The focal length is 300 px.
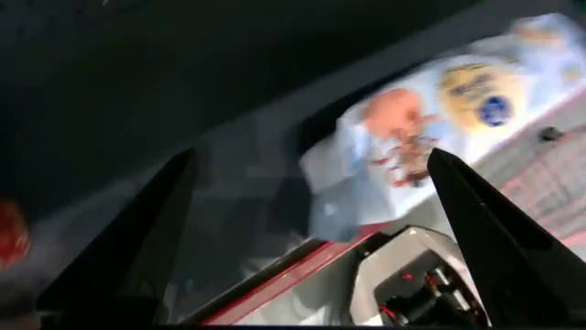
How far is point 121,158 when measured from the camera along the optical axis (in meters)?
0.27

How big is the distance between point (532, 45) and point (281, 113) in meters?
0.20

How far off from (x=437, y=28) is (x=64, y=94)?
0.41 m

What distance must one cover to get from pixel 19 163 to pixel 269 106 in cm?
22.1

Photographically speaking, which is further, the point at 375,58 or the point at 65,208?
the point at 375,58

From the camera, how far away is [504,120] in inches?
7.86

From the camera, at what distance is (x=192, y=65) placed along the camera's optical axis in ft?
1.00

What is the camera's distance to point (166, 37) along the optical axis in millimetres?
309

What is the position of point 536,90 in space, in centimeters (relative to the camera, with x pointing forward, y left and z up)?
(20.9, -16.8, 5.6)

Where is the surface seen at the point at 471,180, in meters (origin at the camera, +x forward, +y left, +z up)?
(0.101, -0.059, -0.003)

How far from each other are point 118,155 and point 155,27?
5.57 inches

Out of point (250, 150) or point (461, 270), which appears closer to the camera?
point (250, 150)

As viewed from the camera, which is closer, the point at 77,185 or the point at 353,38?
the point at 77,185

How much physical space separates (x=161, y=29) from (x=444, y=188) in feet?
1.03

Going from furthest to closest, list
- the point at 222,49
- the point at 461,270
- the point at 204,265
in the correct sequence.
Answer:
the point at 461,270 > the point at 222,49 > the point at 204,265

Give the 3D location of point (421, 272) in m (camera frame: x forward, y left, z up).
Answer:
(1.028, -0.438, -0.346)

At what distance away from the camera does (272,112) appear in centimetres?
30.0

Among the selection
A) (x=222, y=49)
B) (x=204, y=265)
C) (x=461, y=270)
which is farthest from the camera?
(x=461, y=270)

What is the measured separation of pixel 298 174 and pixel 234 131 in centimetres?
7.3

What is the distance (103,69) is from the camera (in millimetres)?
291

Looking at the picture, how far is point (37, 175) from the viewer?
255 mm

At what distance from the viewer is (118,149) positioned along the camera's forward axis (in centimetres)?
26.9

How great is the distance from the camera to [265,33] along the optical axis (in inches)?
12.75
